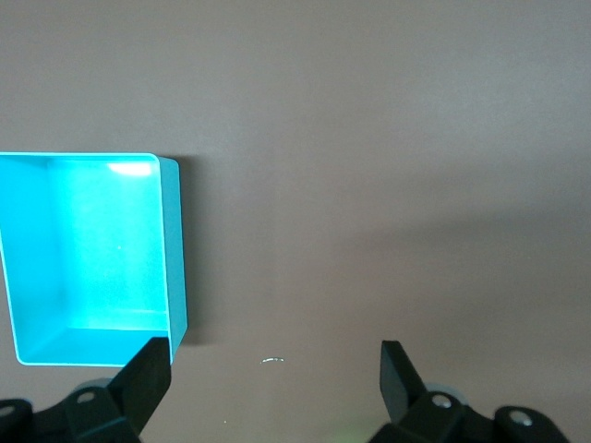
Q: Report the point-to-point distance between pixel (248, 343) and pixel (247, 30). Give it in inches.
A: 20.3 inches
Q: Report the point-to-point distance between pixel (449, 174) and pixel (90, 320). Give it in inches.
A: 26.4 inches
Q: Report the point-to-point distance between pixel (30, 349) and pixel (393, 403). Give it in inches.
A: 25.6 inches
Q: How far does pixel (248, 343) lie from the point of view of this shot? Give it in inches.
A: 25.2 inches
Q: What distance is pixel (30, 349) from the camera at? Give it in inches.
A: 22.3 inches
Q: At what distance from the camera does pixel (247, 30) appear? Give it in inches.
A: 21.1 inches
